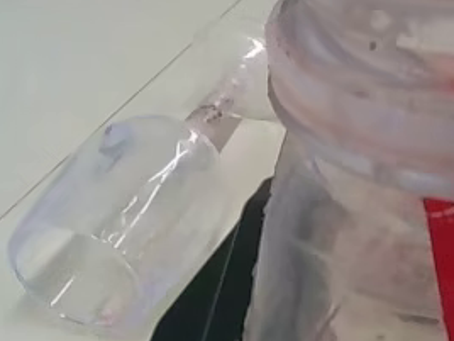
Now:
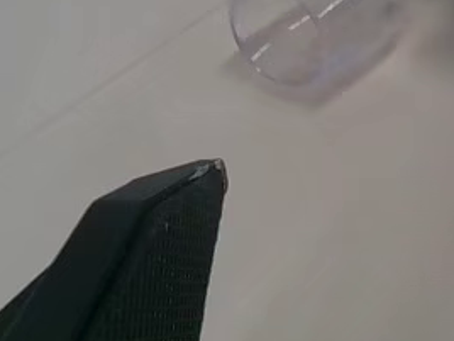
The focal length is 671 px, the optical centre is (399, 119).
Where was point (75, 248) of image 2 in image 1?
on the gripper
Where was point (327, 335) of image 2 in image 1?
out of view
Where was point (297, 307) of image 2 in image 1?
out of view
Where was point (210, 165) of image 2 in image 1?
on the gripper
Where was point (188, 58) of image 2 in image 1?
out of view
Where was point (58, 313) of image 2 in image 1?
on the gripper
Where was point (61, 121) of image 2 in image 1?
out of view
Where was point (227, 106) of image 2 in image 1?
out of view
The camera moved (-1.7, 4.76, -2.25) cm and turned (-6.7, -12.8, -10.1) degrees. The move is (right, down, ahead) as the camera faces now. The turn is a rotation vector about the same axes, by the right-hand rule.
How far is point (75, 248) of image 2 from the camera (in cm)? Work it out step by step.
In image 1: it moves with the camera, so can't triangulate
Estimated depth ≈ 7.1 cm
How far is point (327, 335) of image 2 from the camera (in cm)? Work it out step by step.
In image 1: out of view, so can't triangulate
Estimated depth ≈ 22.6 cm
